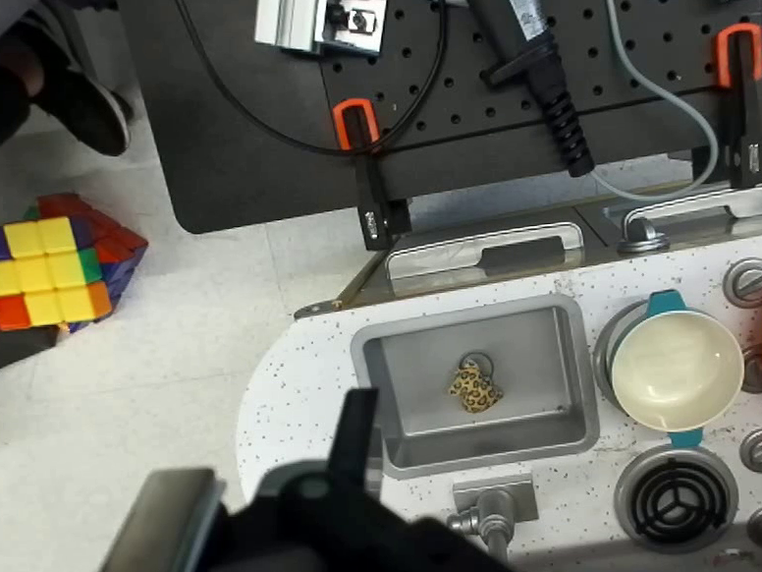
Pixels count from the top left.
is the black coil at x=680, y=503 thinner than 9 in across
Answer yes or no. yes
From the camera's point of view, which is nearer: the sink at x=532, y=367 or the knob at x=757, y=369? knob
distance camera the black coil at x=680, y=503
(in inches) 31.4
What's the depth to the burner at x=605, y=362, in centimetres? 76.9
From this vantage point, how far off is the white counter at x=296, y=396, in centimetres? 85.7
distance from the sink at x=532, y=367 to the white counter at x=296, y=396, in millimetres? 285
